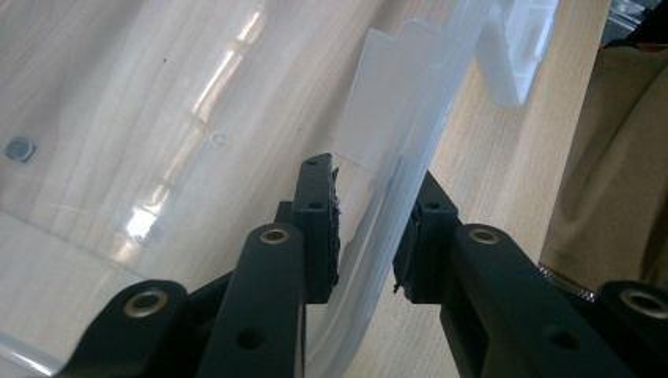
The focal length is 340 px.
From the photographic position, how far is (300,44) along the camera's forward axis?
0.185 meters

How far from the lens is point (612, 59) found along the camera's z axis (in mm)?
259

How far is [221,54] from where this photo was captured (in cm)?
17.9

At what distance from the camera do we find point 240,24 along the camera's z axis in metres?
0.184

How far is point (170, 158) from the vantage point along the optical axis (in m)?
0.165

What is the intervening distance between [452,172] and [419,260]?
10.6 centimetres

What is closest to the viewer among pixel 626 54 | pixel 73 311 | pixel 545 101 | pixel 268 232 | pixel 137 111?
pixel 268 232

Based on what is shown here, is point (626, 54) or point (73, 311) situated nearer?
point (73, 311)

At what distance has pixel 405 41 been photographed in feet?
0.240

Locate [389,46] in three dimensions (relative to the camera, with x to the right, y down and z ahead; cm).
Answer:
(1.2, -3.2, 7.6)

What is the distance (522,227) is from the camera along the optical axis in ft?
0.577

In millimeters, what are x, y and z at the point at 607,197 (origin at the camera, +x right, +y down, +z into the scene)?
(168, 5, 209)

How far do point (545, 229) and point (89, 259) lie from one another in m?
0.222

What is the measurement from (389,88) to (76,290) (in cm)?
15.8

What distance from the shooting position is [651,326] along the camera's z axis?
5.5 centimetres

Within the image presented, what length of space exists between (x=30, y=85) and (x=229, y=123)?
0.098 meters

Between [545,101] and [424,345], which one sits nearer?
[424,345]

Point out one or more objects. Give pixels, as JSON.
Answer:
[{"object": "latch", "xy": [512, 48]}]
